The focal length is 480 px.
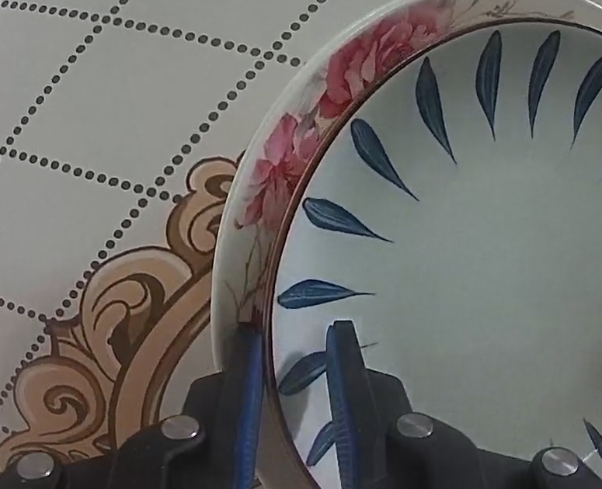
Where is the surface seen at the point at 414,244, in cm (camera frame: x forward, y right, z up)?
(13.7, 3.3, 0.0)

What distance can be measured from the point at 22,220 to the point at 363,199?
11.9 centimetres

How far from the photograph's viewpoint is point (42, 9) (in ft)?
0.47

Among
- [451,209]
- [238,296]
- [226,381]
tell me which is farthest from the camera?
[451,209]

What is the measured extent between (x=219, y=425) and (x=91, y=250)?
0.10 metres

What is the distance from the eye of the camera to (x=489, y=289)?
0.14 meters

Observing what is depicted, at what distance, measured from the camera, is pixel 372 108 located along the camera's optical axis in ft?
0.39

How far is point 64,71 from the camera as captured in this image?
14.7 cm

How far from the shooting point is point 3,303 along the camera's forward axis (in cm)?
15.3

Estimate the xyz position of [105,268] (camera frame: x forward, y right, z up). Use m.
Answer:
(0.155, -0.068, -0.009)

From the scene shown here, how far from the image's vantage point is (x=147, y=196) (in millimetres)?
154

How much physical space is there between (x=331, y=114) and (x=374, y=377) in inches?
2.48

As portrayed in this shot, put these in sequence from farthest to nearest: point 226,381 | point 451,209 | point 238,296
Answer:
point 451,209
point 238,296
point 226,381

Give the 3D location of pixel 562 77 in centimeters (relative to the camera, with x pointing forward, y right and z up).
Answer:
(12.7, 8.3, 5.1)

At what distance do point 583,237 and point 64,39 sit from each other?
19.8 centimetres

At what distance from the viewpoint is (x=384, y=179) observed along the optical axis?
0.421ft

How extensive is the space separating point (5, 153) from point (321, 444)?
0.476 ft

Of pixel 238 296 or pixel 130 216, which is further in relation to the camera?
pixel 130 216

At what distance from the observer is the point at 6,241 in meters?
0.15

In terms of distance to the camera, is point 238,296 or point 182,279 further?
point 182,279

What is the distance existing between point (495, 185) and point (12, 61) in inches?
6.89

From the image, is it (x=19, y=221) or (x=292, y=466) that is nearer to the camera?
(x=292, y=466)

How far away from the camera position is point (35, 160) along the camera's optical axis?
14.9cm
